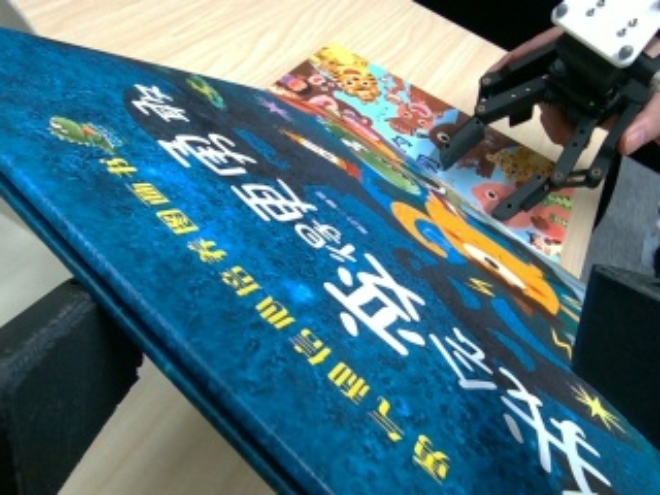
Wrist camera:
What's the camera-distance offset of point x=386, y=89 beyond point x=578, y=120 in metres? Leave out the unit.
0.091
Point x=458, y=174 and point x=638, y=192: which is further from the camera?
point x=638, y=192
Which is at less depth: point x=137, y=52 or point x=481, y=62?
point x=137, y=52
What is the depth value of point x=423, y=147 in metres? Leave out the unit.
0.361
